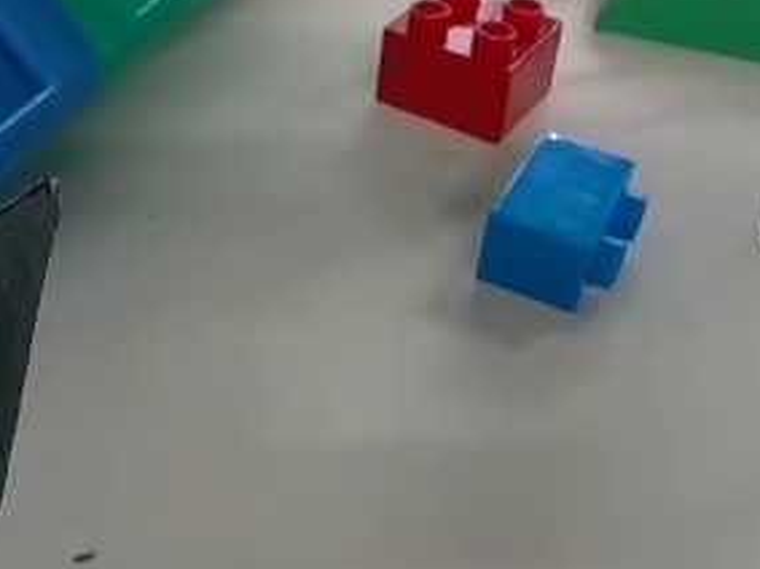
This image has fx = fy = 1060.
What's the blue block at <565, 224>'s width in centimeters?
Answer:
2.3
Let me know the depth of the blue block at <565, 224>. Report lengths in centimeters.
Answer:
18.2
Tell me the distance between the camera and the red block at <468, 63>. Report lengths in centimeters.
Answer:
22.7
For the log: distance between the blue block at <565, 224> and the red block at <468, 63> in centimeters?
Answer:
5.6
